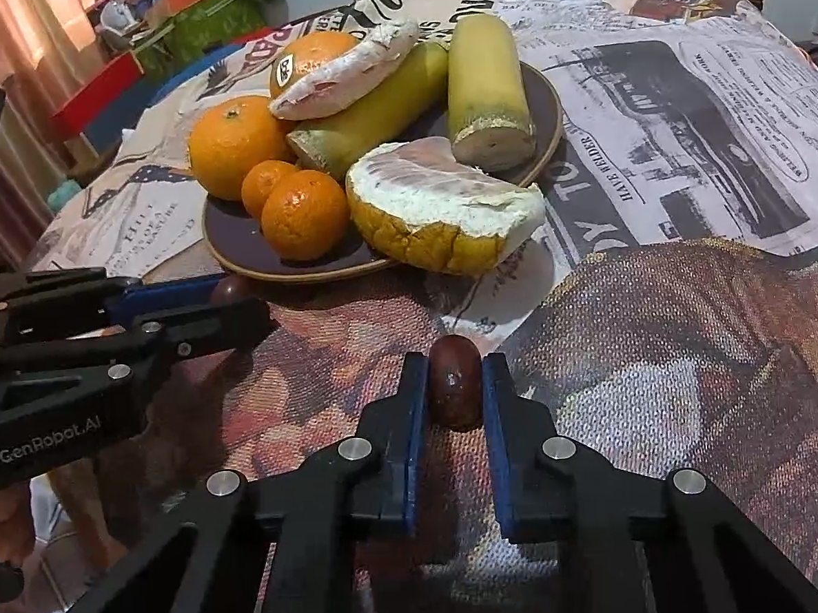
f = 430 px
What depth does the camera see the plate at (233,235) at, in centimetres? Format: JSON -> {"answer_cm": 19.2}
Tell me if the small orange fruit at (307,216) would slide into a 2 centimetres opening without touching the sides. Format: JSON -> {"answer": false}
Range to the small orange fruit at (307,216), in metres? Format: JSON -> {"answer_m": 0.153}
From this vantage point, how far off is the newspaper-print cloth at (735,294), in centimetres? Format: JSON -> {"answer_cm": 13.2}
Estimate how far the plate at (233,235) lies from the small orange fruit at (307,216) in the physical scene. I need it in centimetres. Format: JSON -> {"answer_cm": 6.6}
